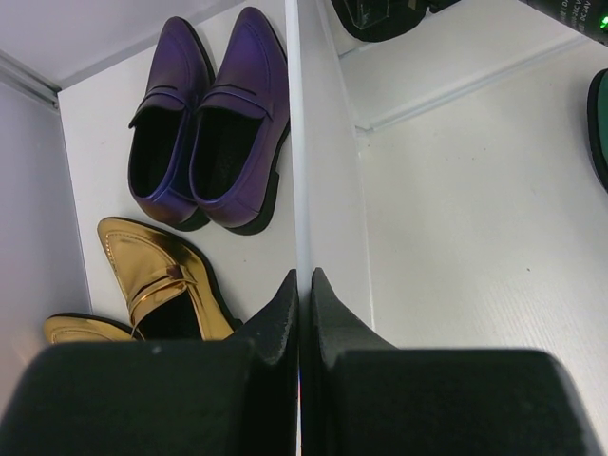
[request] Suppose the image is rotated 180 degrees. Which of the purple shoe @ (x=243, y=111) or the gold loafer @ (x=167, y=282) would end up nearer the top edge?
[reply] The gold loafer.
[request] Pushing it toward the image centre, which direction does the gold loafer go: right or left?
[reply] Right.
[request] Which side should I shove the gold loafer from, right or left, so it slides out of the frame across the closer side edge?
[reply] Right.
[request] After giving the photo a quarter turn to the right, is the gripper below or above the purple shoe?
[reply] Below.
